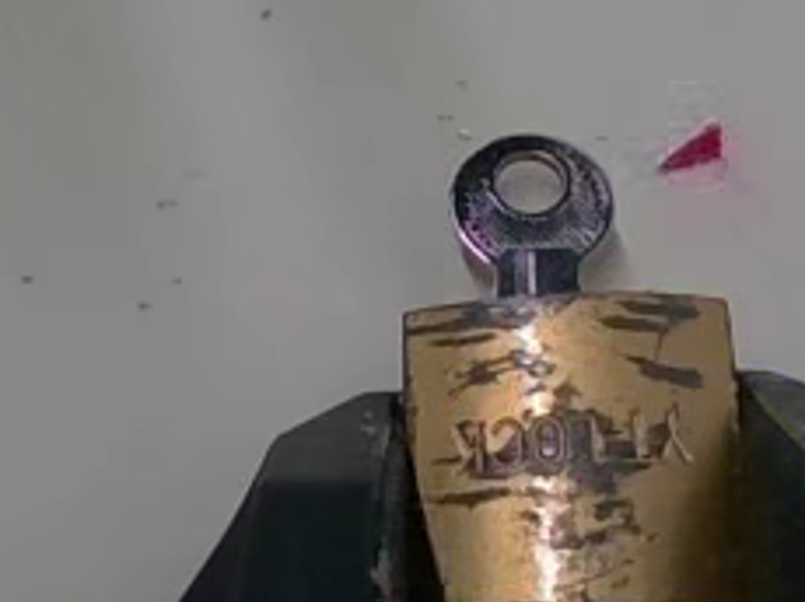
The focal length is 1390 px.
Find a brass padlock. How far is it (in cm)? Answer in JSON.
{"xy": [572, 418], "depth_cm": 9.3}
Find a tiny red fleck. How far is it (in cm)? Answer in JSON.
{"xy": [705, 148], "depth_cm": 11.6}
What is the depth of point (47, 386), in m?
0.105
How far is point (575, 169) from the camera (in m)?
0.110
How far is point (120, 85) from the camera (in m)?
0.115
